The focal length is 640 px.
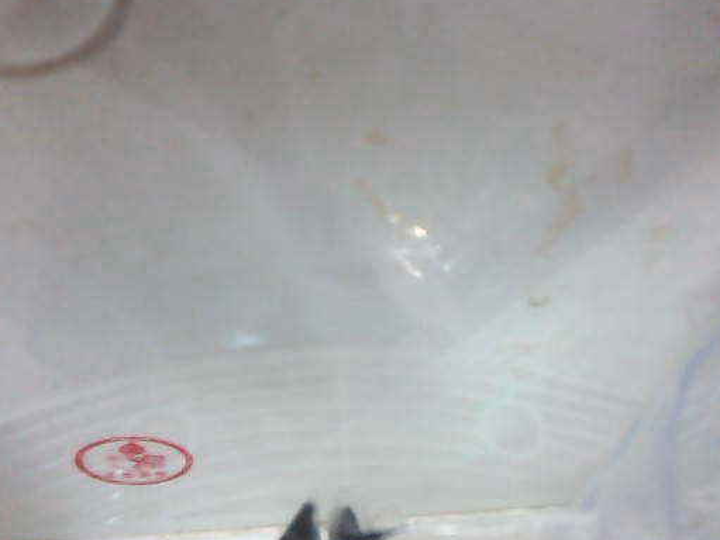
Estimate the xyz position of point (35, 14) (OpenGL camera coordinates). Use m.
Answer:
(-0.036, 0.028, -0.072)

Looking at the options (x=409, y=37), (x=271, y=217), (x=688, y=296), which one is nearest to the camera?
(x=409, y=37)

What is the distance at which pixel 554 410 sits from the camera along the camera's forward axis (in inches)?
5.93

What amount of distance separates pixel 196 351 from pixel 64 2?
6.9 cm

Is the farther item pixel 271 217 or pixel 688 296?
pixel 688 296

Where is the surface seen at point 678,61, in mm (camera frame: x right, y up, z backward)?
(41, 27, -81)

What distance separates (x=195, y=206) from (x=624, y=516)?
16.2 centimetres

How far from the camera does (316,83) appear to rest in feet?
0.26

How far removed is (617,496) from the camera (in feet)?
0.60

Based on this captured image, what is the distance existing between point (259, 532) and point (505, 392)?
0.10 meters

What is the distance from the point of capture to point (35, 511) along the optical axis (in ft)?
0.57

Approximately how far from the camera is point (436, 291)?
0.11 metres

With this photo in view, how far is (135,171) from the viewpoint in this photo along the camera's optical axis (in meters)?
0.09

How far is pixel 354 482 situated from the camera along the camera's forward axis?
0.17 m

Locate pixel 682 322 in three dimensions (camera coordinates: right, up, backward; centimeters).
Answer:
(6.5, -1.1, -12.7)

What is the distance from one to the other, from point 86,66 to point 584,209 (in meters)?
0.07

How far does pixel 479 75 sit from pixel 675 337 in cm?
8.0

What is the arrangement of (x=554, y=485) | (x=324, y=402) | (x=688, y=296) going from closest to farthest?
(x=688, y=296) → (x=324, y=402) → (x=554, y=485)

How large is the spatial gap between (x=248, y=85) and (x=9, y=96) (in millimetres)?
29

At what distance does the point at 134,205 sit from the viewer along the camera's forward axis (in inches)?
3.71

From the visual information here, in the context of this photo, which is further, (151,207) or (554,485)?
(554,485)

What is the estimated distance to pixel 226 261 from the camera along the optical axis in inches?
4.11
